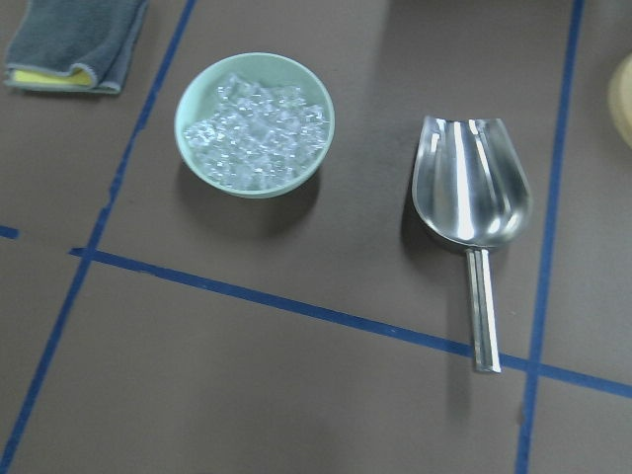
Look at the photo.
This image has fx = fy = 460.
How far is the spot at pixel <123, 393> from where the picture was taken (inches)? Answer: ~15.0 in
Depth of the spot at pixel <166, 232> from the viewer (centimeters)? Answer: ~42.2 cm
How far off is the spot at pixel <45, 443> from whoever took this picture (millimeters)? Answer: ~373 mm
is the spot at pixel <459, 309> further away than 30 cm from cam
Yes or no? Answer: yes
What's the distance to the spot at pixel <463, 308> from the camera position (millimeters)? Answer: ~395 mm
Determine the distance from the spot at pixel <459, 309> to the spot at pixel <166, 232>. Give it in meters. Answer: ~0.272 m
